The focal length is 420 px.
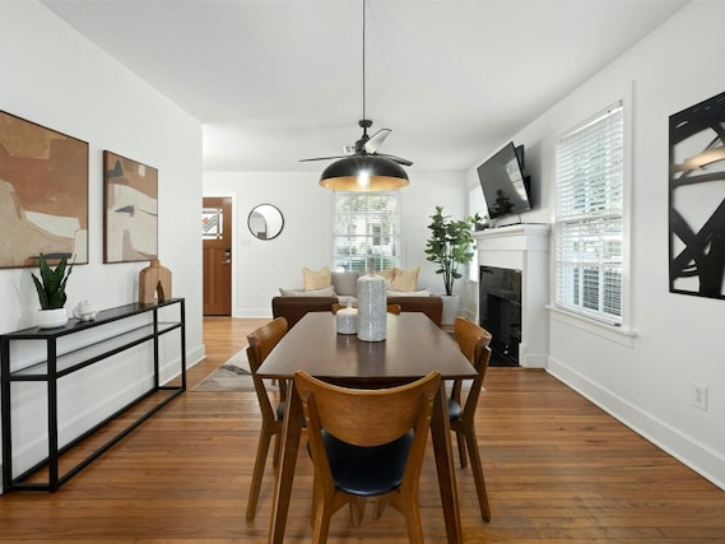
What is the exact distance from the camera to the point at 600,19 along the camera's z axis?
7.88 feet

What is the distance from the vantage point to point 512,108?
3909 mm

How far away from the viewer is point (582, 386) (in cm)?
333

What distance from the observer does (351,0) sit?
224cm

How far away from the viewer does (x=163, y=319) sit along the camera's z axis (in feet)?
11.9

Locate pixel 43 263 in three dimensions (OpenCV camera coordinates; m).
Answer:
(-1.56, -0.04, 2.06)

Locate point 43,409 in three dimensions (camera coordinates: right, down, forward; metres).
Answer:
(-1.69, 0.73, 2.24)

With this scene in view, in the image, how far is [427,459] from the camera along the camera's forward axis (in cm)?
229

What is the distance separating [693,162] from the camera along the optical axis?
2210 mm

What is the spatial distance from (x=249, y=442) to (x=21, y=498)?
106 cm

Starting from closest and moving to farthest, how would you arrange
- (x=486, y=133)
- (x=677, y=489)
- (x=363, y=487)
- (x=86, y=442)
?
1. (x=363, y=487)
2. (x=677, y=489)
3. (x=86, y=442)
4. (x=486, y=133)

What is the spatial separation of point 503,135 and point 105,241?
13.5ft

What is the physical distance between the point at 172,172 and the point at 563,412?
3.67 m

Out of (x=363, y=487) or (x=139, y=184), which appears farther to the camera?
(x=139, y=184)

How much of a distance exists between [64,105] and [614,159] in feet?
11.4

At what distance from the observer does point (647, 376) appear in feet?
8.55

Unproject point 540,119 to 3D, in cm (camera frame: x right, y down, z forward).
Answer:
(172, -148, 411)

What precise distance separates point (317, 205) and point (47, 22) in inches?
189

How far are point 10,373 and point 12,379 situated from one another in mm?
63

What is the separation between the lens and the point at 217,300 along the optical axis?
7.19m

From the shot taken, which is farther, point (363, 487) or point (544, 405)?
point (544, 405)

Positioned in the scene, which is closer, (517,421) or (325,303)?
(517,421)

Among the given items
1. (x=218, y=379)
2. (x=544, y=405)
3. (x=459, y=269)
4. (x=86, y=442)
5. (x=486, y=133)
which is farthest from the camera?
(x=459, y=269)
